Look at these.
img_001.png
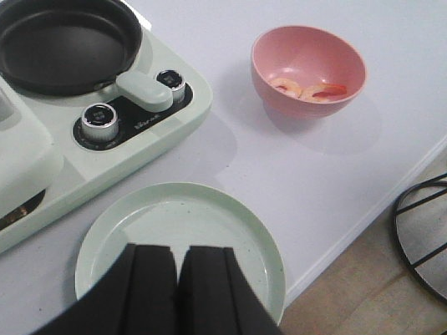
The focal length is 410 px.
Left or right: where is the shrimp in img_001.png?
right

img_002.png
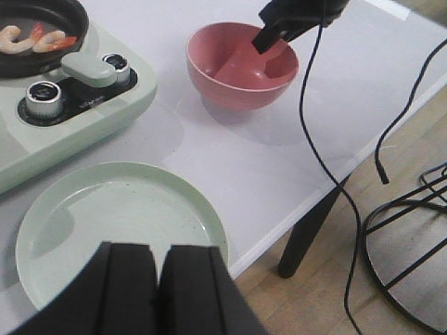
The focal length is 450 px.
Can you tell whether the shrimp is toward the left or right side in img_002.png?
left

